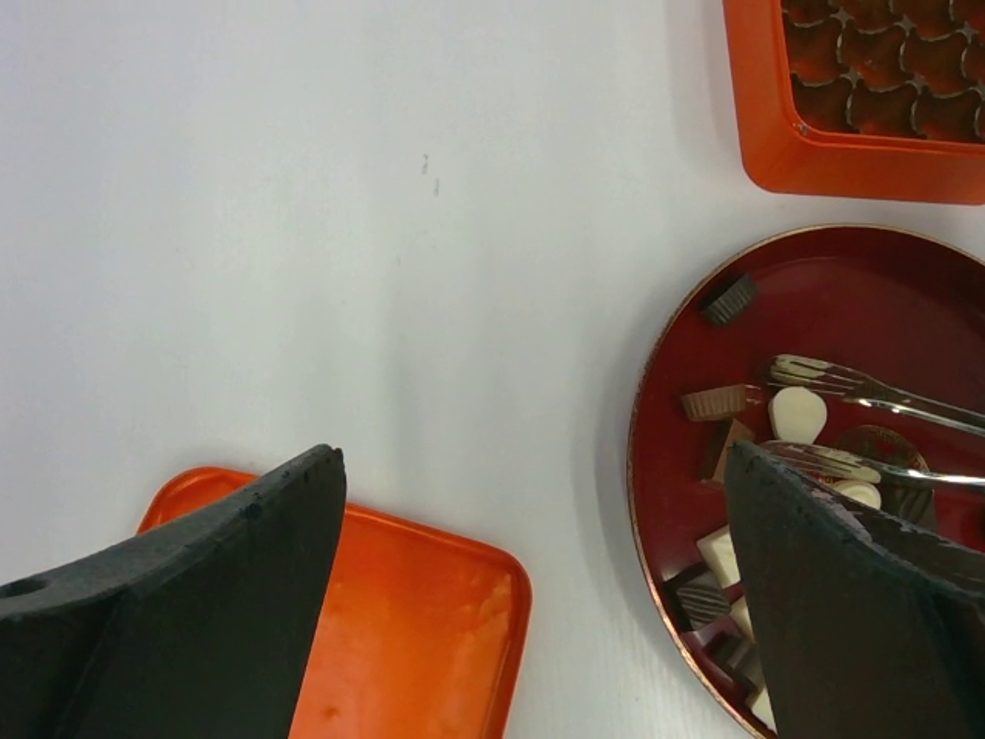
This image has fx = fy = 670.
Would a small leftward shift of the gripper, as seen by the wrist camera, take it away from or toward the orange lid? toward
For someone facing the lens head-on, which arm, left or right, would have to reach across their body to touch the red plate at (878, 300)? right
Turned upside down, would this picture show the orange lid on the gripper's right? yes
